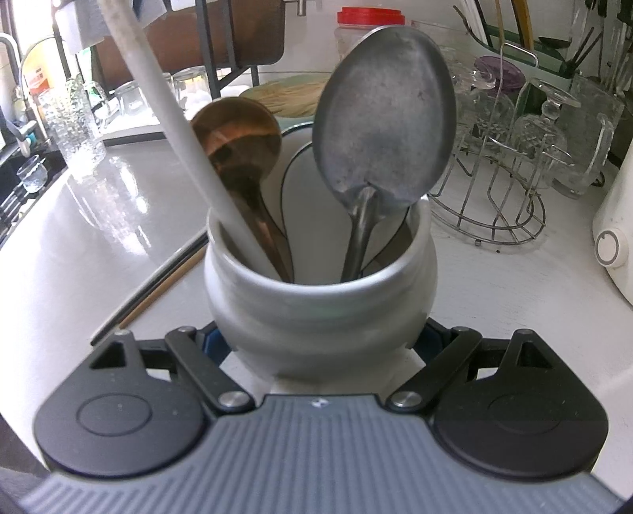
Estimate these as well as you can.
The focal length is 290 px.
### How far from the camera would you say pixel (437,30) is (cm)?
roughly 32.5 cm

### Work out how far pixel (120,204) is from the camera's viewpoint. Report lengths in cm.
roughly 32.2 cm

### Give me the depth of pixel (279,59). Report lengths in cm.
roughly 34.7 cm

### Tell me which of pixel (458,242) and pixel (136,358) is more distant from the lens.
pixel (458,242)

### depth from camera for pixel (84,247)
Report lengths in cm.
roughly 27.0 cm

